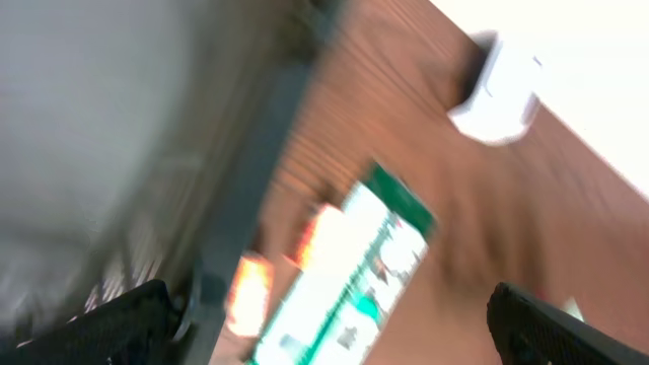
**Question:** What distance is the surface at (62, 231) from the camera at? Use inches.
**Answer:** 10.9 in.

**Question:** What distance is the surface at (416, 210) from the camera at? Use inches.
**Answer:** 18.5 in.

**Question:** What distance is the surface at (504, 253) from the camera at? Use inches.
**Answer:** 22.0 in.

